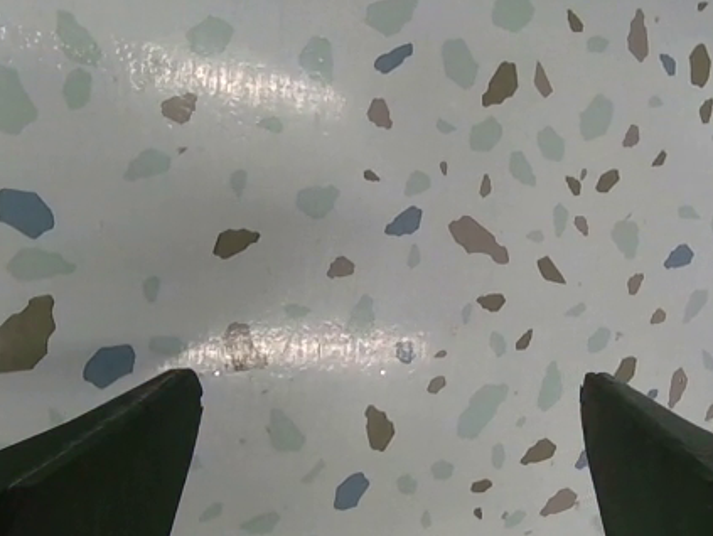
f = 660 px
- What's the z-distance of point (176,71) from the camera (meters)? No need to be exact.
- 0.20 m
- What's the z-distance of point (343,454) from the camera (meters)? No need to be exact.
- 0.25 m
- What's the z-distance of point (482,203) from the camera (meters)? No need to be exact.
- 0.25 m
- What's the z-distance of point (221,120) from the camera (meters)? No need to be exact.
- 0.21 m
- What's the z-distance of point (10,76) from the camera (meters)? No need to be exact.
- 0.19 m
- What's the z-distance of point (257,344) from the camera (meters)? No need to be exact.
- 0.23 m
